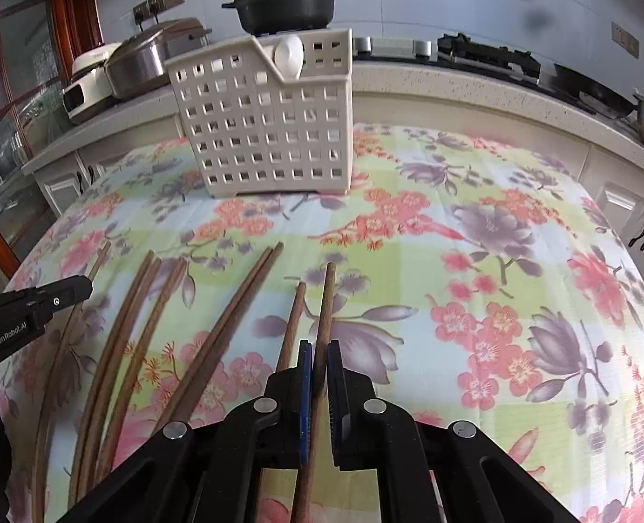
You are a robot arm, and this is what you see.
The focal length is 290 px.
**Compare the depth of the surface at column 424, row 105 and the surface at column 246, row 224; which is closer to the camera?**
surface at column 246, row 224

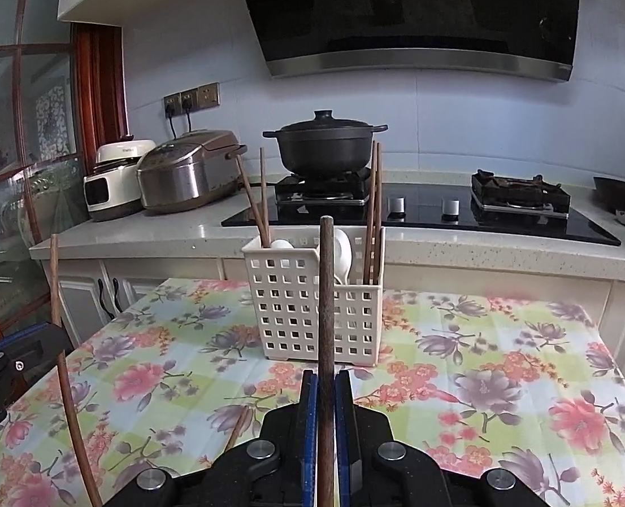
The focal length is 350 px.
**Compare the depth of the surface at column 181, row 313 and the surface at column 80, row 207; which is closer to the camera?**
surface at column 181, row 313

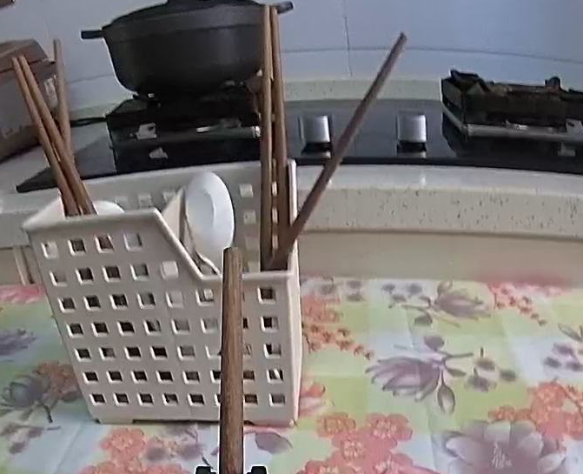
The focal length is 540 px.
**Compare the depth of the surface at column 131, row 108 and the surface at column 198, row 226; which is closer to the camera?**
surface at column 198, row 226

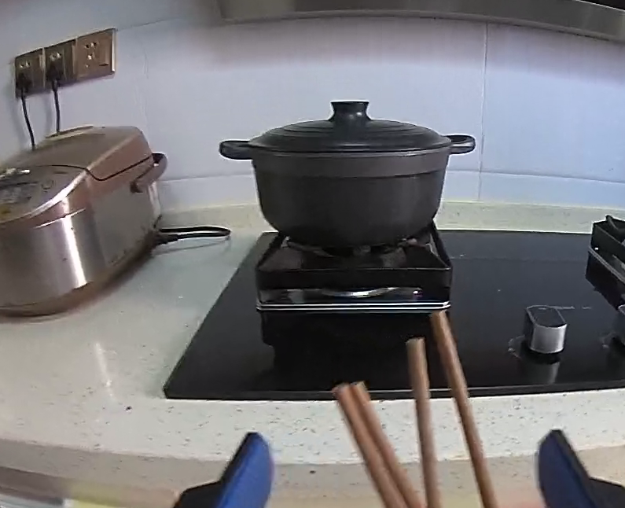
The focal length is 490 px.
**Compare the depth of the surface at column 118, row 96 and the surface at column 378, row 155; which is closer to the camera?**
surface at column 378, row 155

